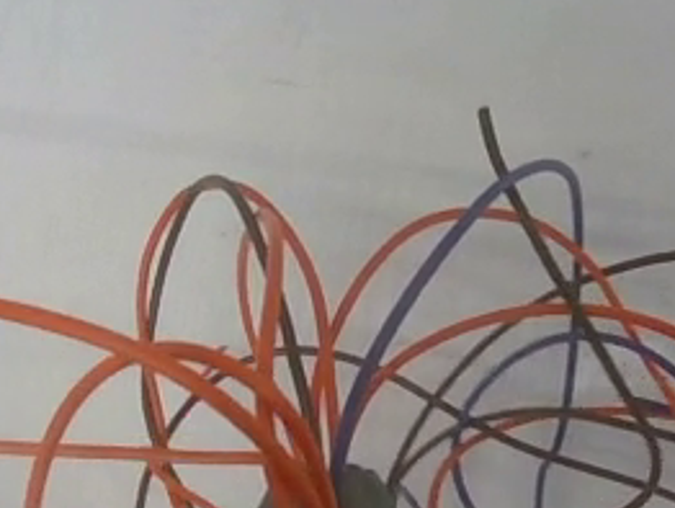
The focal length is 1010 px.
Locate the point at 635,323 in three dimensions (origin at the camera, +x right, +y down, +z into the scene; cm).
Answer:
(7.0, 1.7, 23.6)

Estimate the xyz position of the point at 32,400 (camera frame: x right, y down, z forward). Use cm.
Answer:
(-9.2, 4.4, 29.8)

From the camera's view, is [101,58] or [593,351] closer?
[593,351]

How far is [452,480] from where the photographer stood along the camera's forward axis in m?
0.247

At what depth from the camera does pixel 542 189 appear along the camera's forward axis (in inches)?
9.79

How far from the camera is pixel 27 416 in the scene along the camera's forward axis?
0.979ft

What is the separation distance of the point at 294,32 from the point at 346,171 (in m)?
0.041

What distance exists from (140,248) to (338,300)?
0.063 m

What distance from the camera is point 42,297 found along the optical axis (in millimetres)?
301

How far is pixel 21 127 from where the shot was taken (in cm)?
31.1

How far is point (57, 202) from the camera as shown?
0.303m

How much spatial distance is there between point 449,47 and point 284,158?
0.170ft

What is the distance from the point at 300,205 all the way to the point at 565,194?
0.230 feet

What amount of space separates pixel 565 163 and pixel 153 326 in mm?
121

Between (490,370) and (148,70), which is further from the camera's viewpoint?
(148,70)

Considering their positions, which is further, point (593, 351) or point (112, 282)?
point (112, 282)

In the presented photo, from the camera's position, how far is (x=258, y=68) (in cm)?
28.2

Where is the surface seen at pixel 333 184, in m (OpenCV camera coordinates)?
(-0.001, -0.018, 0.270)

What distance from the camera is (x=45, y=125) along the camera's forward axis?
30.8 centimetres

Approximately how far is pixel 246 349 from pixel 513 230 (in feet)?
0.258

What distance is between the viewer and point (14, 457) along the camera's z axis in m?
0.298
